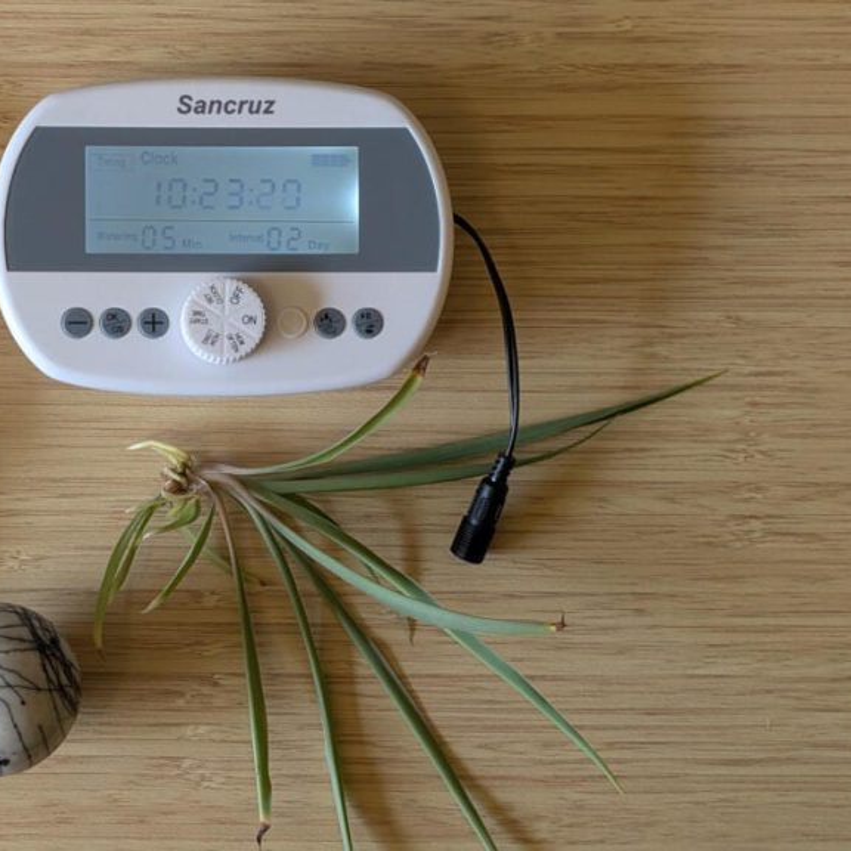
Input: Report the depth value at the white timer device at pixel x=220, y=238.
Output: 52.9 centimeters.
